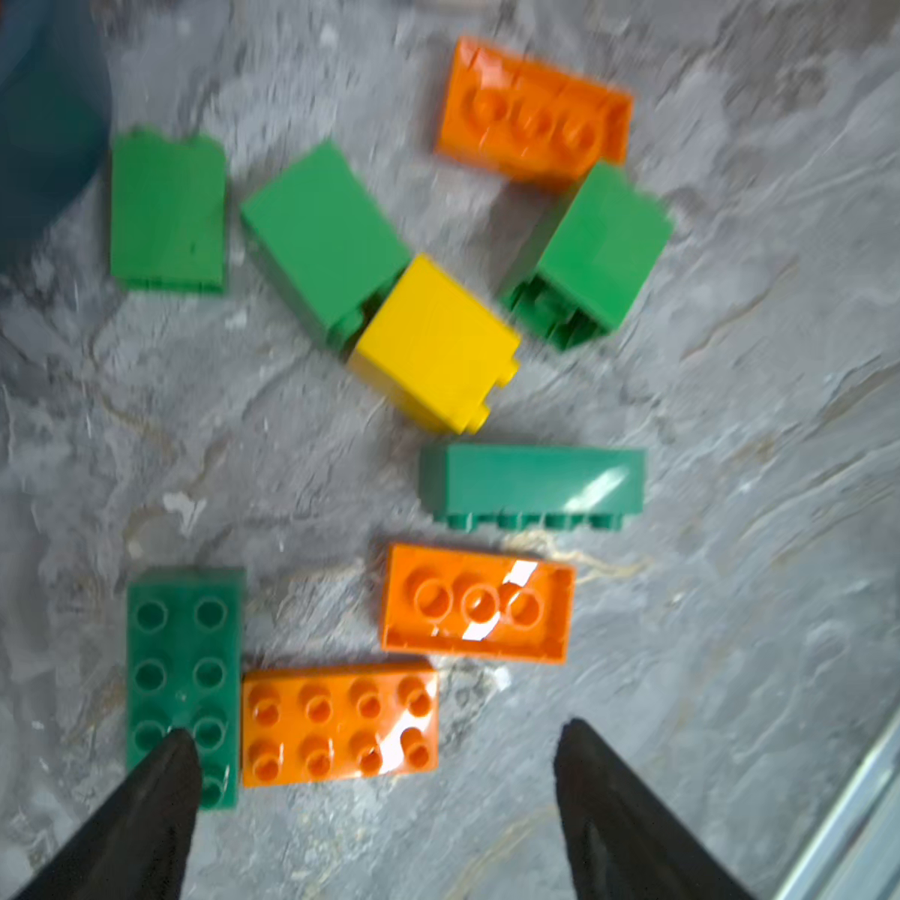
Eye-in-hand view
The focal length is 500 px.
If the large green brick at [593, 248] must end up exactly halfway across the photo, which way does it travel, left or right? Left
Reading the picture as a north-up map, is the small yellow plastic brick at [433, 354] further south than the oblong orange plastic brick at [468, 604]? No
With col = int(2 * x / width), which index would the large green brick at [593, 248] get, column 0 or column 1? Column 1
